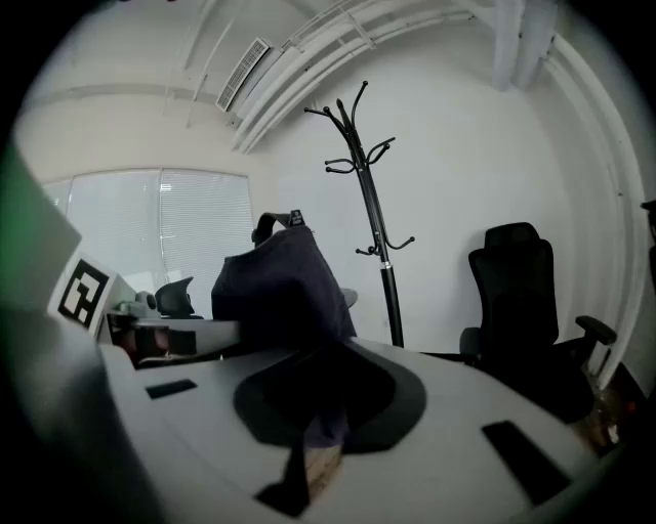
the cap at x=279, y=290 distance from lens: 0.106 m
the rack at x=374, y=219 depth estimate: 0.527 m
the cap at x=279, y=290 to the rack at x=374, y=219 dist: 0.493 m
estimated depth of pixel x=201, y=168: 1.424 m
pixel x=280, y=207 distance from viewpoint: 1.900 m
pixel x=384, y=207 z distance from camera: 1.118 m
